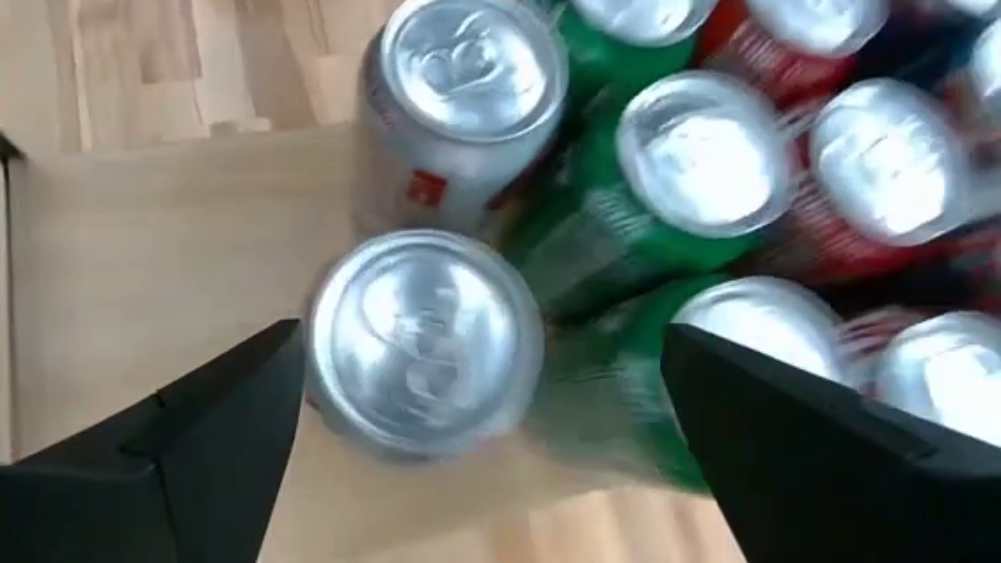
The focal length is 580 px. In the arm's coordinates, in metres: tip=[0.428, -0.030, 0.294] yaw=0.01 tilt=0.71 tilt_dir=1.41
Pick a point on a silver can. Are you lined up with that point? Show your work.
Silver can: pixel (425, 343)
Spot straight below the gripper: (465, 367)
Gap right in the image ≈ -0.010 m
Gap up in the image ≈ 0.005 m
Image right, in the arm's axes = (cos(yaw), sin(yaw)) = (cos(0.01), sin(0.01)) = (1.000, 0.010)
Image up, in the arm's axes = (-sin(yaw), cos(yaw)) = (-0.010, 1.000)
Move = gap right × image right + gap up × image up = -0.010 × (1.000, 0.010) + 0.005 × (-0.010, 1.000) = (-0.010, 0.005) m
Target = tip + move = (0.428, -0.030) + (-0.010, 0.005) = (0.418, -0.025) m
Length of the move = √((-0.010)² + 0.005²) = 0.011 m
Lined up (within 0.02 m)? 0.011 < 0.02, so yes
